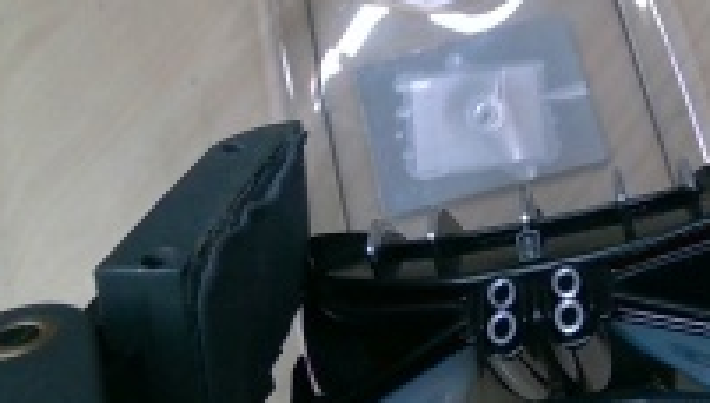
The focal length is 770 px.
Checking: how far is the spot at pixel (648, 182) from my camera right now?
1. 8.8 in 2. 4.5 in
1. 8.8 in

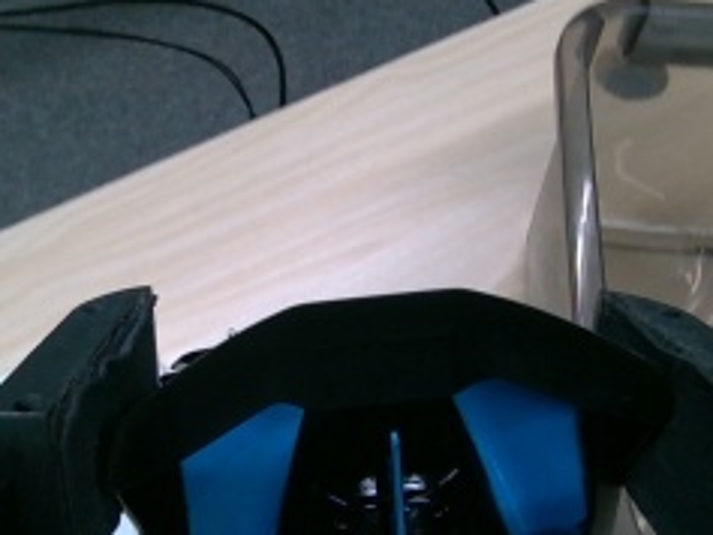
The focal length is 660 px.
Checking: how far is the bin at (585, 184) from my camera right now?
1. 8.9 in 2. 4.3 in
1. 8.9 in

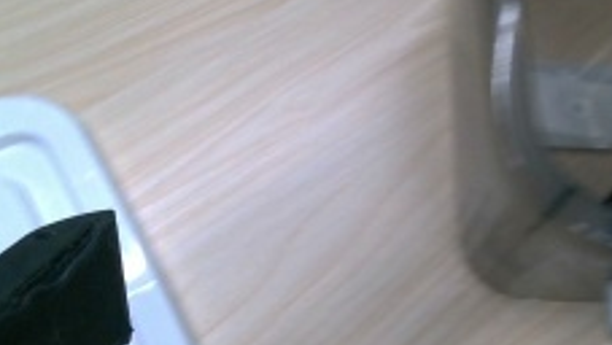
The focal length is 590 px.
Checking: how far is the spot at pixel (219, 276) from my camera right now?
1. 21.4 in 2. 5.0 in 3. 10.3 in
3. 10.3 in

